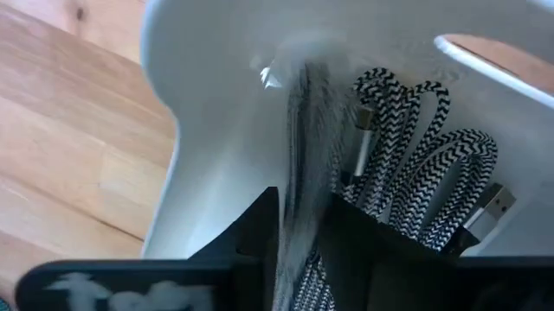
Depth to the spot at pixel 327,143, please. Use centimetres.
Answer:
roughly 11.2 cm
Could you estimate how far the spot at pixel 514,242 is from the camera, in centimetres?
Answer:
roughly 12.3 cm
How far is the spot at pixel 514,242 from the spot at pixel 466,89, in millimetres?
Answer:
roughly 74 mm
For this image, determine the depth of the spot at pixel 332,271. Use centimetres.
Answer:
roughly 8.4 cm
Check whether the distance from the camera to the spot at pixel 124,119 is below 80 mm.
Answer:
no
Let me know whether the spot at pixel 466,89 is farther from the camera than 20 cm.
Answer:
no
